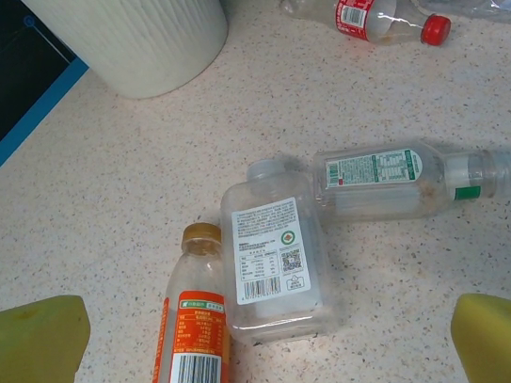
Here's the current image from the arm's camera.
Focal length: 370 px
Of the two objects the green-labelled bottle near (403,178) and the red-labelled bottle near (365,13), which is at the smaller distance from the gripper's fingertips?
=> the green-labelled bottle
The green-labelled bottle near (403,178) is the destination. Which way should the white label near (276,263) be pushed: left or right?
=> right
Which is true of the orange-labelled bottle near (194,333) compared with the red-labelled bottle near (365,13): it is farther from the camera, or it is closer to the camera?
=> closer
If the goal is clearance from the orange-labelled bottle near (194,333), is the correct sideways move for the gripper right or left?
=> right
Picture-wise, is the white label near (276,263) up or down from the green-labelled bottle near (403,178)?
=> down
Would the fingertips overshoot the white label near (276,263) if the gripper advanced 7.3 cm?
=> no
